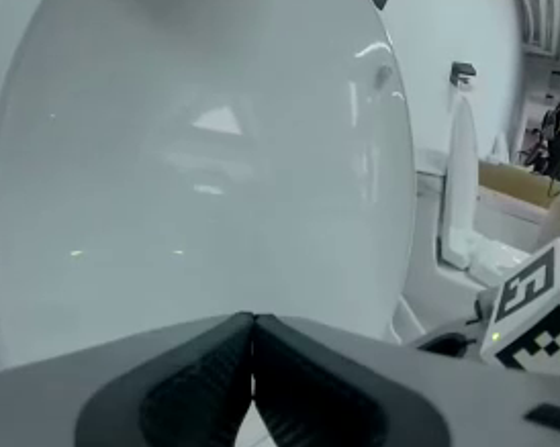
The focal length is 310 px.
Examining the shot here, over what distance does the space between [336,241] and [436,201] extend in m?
0.570

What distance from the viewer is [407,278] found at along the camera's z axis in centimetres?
80.5

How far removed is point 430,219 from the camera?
737 mm

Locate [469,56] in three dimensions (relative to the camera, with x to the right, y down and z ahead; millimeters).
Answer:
(1091, -894, 1453)

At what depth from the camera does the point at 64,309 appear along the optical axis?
0.099 metres

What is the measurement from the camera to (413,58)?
1006mm

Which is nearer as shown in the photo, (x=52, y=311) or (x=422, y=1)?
(x=52, y=311)

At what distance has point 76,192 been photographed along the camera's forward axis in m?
0.099

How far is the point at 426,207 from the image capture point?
73.9 centimetres

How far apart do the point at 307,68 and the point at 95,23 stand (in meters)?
0.152

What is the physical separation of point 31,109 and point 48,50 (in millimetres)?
23

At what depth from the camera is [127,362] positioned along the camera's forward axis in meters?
0.076

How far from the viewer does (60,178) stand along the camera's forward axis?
9.2 centimetres

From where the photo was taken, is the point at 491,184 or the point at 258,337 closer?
the point at 258,337

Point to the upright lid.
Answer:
[203, 158]

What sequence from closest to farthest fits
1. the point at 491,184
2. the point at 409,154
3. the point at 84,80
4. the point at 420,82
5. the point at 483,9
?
the point at 84,80
the point at 409,154
the point at 420,82
the point at 483,9
the point at 491,184

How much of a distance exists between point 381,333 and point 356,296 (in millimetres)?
86

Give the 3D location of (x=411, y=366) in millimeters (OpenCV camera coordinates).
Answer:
(37, 41, 83)
